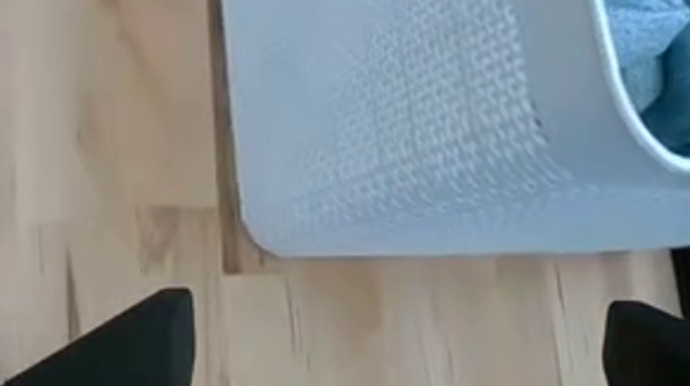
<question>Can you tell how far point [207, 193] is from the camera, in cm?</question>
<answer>35.9 centimeters</answer>
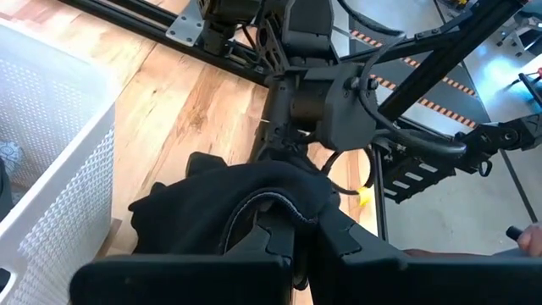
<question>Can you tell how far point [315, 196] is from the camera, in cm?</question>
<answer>9.1 centimeters</answer>
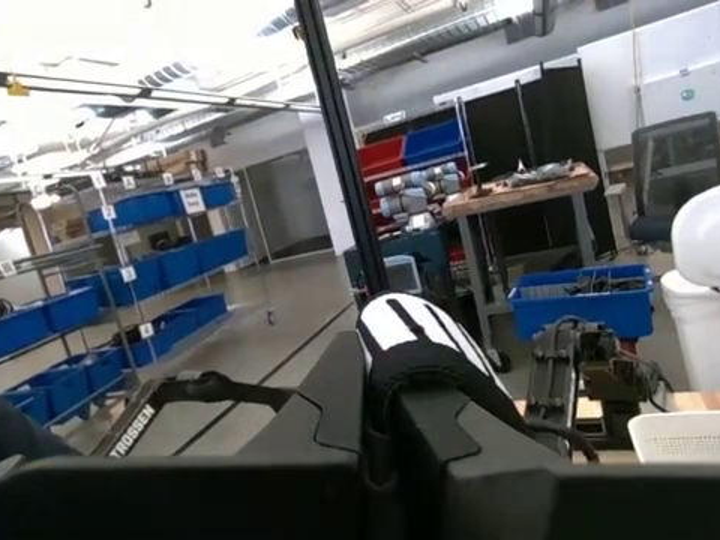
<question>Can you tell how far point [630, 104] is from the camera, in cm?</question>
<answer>454.2 centimeters</answer>
